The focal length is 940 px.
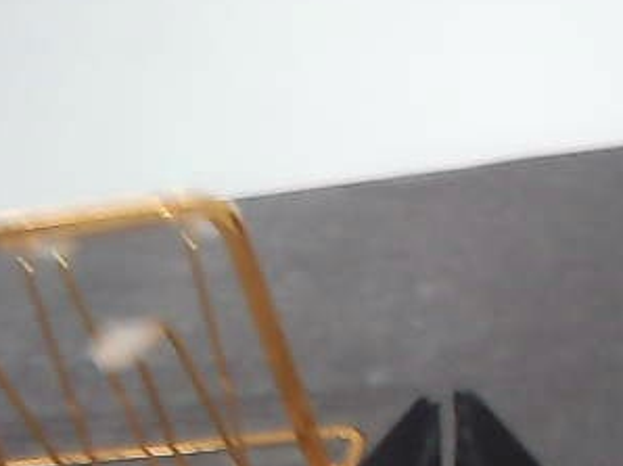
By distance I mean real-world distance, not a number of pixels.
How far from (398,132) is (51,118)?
0.30 meters

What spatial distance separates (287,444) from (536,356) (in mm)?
143

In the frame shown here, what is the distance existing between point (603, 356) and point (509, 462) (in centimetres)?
42.3

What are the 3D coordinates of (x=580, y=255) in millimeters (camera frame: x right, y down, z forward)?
(173, 15, 595)

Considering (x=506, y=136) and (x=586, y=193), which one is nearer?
(x=586, y=193)

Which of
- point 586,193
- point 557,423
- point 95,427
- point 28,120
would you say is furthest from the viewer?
point 28,120

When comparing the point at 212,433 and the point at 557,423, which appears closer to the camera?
the point at 557,423

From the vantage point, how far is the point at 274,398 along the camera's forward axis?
1.817ft

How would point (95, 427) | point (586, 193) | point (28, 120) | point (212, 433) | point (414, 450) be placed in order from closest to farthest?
point (414, 450), point (212, 433), point (95, 427), point (586, 193), point (28, 120)

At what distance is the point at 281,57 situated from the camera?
764mm

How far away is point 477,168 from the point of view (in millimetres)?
759

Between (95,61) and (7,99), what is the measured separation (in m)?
0.09

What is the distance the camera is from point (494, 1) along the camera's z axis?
0.70 m

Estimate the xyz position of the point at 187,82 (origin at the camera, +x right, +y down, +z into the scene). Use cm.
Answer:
(-10.1, -12.4, 79.4)

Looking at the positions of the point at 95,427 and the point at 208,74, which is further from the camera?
the point at 208,74

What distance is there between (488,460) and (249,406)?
18.20 inches

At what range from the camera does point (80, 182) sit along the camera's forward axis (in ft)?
2.85

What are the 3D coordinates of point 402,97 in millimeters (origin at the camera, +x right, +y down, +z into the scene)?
(72, -109, 753)

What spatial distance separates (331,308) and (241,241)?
254mm

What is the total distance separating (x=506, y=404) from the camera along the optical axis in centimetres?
49.0

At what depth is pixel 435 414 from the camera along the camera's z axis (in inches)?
4.76

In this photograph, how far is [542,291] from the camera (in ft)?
1.88

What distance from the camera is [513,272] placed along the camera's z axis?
601 millimetres
